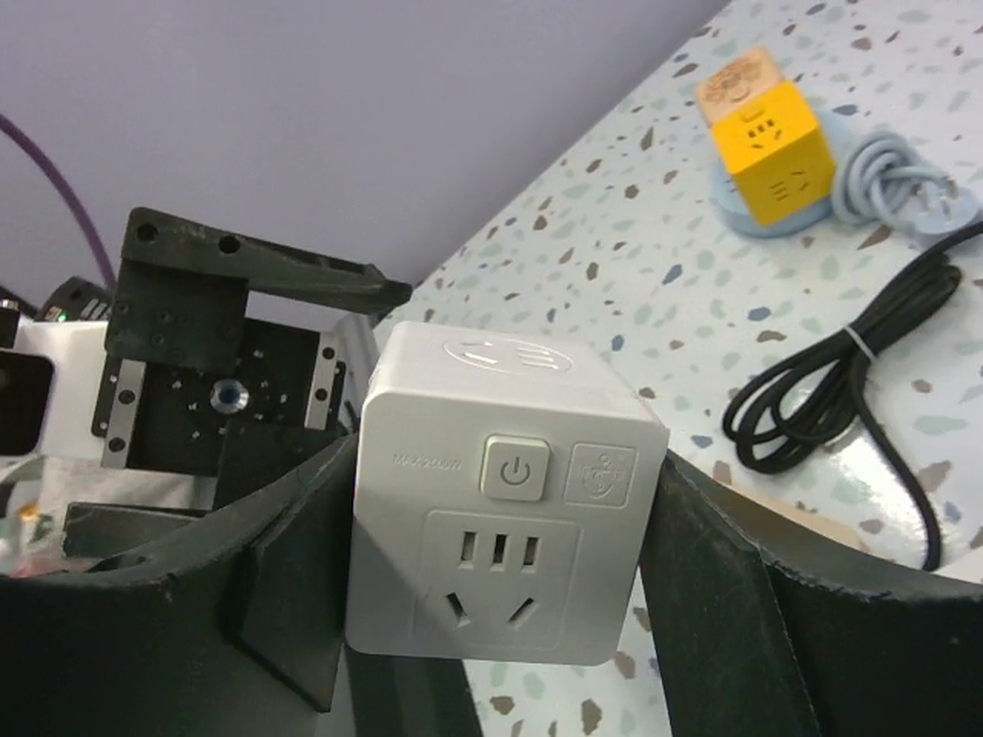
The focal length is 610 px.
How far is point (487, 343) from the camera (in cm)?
15.0
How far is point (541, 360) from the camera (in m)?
0.142
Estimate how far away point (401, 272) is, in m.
0.769
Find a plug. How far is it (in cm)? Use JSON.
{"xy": [507, 492], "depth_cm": 11.2}
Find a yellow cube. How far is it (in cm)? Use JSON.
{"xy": [776, 154], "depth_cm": 38.3}
